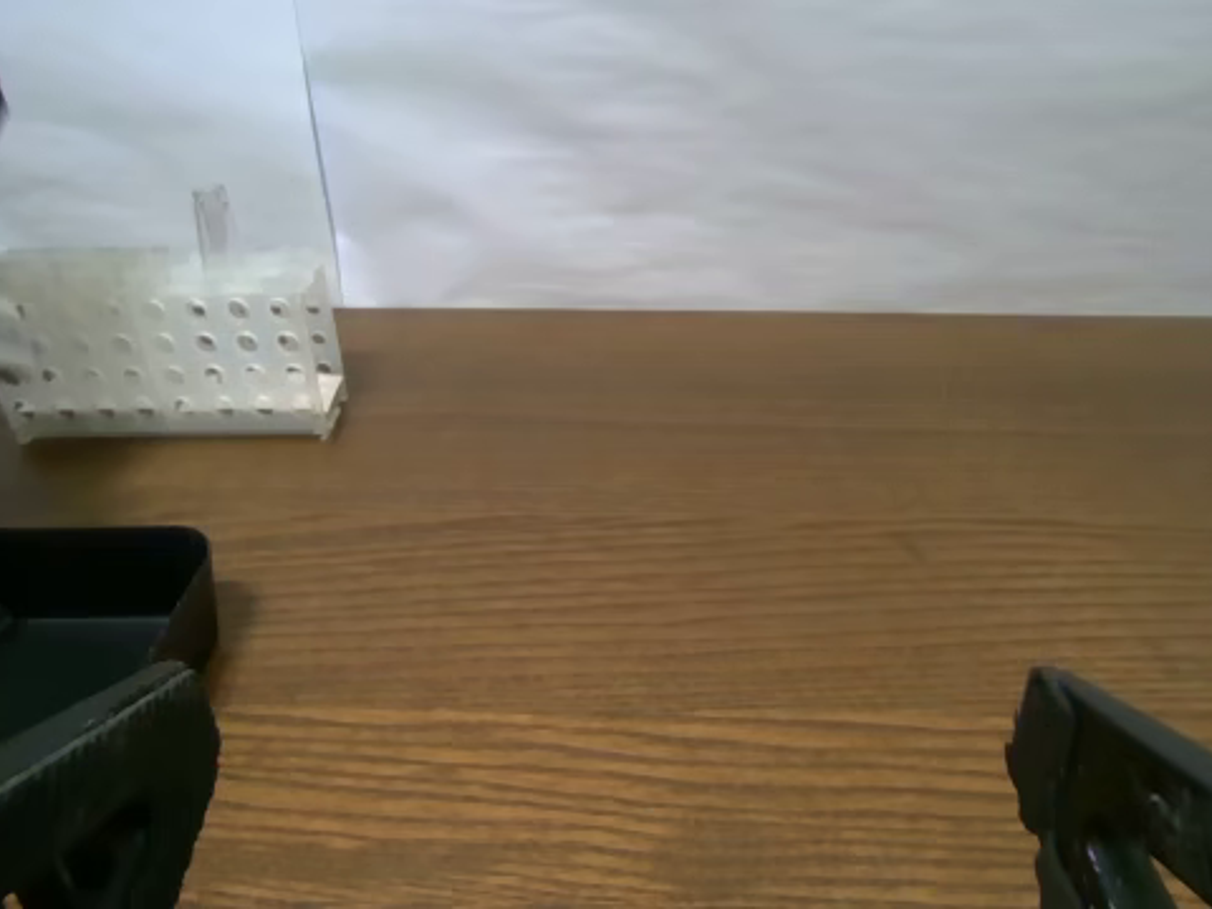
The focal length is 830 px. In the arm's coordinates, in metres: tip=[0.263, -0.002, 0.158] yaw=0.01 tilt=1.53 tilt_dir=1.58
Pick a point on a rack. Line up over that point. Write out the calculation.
Rack: at (172, 374)
Spot straight below the gripper: below the picture
Gap right in the picture ≈ -0.249 m
Gap up in the picture ≈ 0.341 m
Picture right, in the arm's axes = (cos(yaw), sin(yaw)) = (cos(0.01), sin(0.01)) = (1.000, 0.010)
Picture up, in the arm's axes = (-sin(yaw), cos(yaw)) = (-0.010, 1.000)
Move = gap right × picture right + gap up × picture up = -0.249 × (1.000, 0.010) + 0.341 × (-0.010, 1.000) = (-0.252, 0.339) m
Goal = tip + move = (0.263, -0.002) + (-0.252, 0.339) = (0.011, 0.337) m
Distance to move = √((-0.252)² + 0.339²) = 0.422 m
Lined up before moving (within 0.02 m)? 0.422 ≥ 0.02, so no
